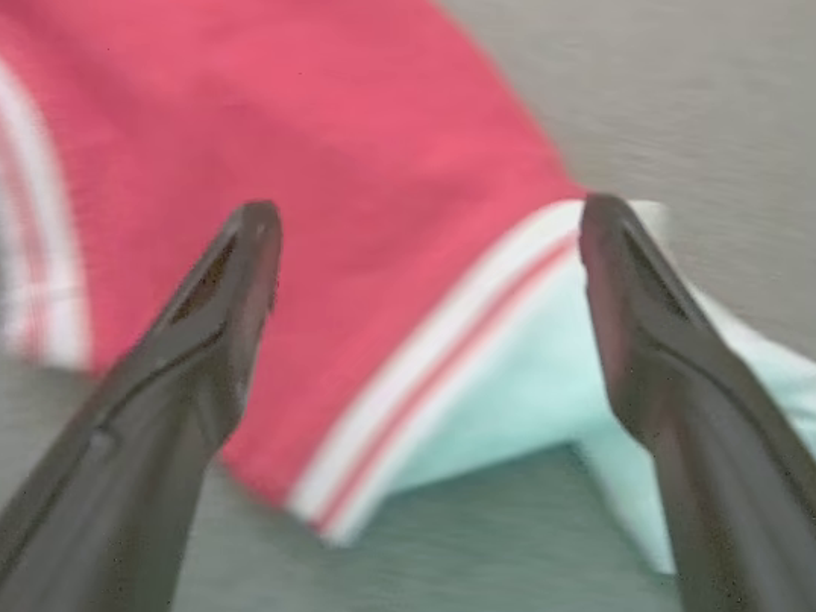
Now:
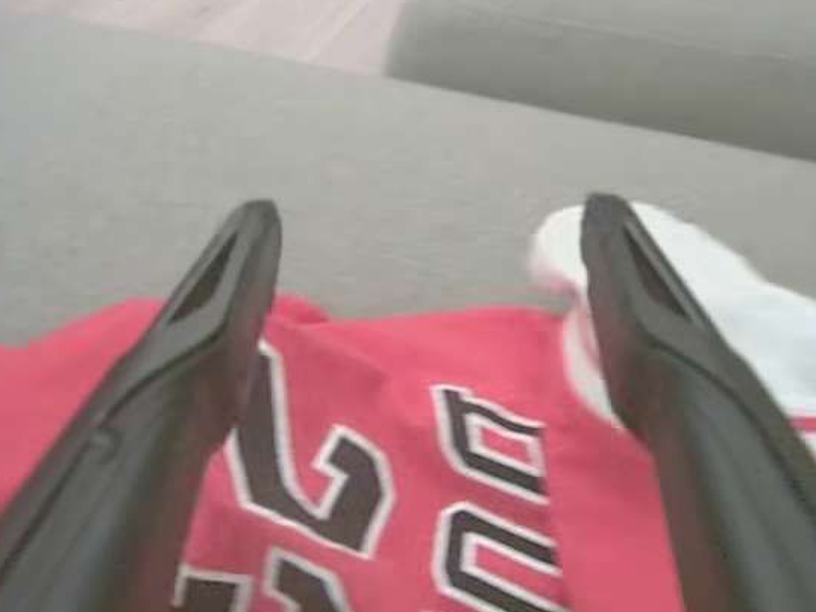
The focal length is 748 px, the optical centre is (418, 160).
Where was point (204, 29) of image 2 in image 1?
out of view
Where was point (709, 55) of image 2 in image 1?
out of view
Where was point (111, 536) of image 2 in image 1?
on the gripper
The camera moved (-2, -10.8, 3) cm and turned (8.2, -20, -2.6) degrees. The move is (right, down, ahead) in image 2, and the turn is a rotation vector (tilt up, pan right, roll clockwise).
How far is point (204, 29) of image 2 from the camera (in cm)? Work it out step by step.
Same point in image 1: out of view, so can't triangulate
Depth by eye ≈ 123.3 cm
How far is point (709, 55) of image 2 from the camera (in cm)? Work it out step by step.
Same point in image 1: out of view, so can't triangulate
Depth by eye ≈ 52.5 cm
